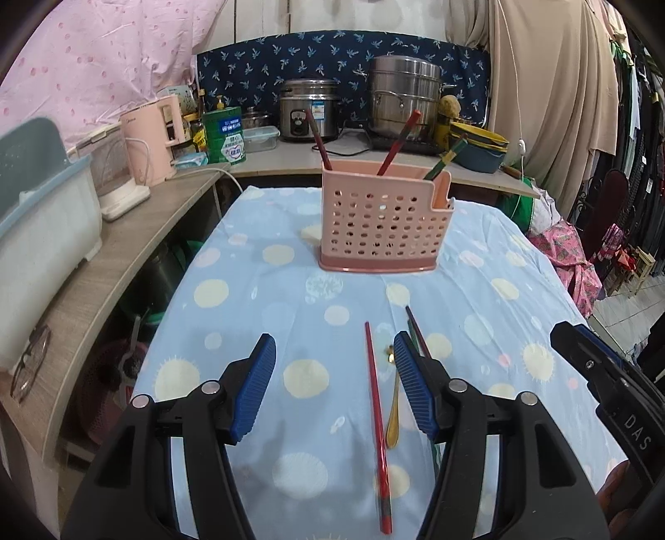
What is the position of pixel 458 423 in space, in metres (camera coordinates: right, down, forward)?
(0.036, 0.044, 0.057)

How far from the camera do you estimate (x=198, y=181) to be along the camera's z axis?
0.551 m

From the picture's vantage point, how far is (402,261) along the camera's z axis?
365 millimetres

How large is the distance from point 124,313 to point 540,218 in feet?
4.792

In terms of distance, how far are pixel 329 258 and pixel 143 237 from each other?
0.334 m

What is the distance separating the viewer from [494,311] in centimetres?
31.1

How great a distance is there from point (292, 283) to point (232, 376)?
265mm

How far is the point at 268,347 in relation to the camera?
0.108 meters

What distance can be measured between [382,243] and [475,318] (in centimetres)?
16.6

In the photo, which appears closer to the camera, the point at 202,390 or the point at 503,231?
the point at 202,390

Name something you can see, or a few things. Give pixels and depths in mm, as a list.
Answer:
- table (257,290): 333 mm
- red chopstick (375,411): 218 mm

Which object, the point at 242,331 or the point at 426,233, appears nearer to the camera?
the point at 242,331

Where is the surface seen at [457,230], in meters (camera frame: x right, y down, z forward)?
(0.254, -0.080, 0.477)

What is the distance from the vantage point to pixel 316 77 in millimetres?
937

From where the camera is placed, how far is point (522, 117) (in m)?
0.824

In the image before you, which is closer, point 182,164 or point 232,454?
point 232,454

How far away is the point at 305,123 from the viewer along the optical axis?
0.833 metres

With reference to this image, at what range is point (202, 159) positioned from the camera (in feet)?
2.220
